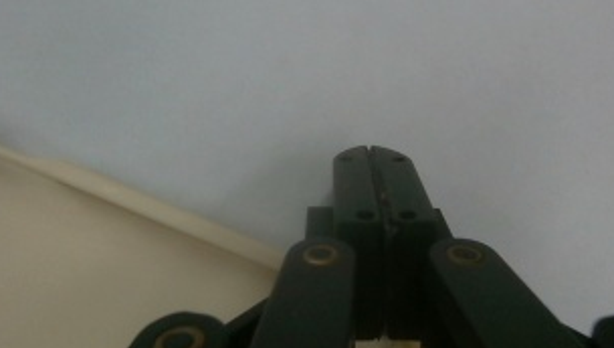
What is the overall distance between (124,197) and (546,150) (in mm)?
120

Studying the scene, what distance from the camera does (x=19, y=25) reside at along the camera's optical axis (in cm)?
10.6

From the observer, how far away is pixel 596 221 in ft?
0.422

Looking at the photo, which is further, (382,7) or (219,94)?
(382,7)

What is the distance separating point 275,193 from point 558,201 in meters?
0.085

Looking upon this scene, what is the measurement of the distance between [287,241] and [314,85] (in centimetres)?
4.3

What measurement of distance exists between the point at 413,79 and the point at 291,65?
3.6 cm

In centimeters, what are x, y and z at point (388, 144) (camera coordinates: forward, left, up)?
(11.9, -2.3, 0.8)

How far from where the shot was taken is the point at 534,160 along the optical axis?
0.130 meters

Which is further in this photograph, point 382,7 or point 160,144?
point 382,7

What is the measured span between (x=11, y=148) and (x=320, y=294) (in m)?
0.079

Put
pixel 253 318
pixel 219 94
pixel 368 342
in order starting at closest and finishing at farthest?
pixel 253 318, pixel 368 342, pixel 219 94

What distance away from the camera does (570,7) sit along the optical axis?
0.153 m

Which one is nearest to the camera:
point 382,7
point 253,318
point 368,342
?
point 253,318

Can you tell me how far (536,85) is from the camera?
0.454 ft

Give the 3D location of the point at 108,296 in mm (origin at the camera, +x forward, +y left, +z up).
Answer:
(94, 42, -26)

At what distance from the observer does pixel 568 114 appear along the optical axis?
0.453 feet

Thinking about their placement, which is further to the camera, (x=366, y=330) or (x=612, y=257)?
(x=612, y=257)

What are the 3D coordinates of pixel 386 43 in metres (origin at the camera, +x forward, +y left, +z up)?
(0.129, -0.024, 0.039)

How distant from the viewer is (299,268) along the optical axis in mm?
66

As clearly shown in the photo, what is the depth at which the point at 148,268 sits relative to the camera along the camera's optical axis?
0.098m

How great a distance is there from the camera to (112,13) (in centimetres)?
11.2

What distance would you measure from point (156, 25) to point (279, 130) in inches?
1.65
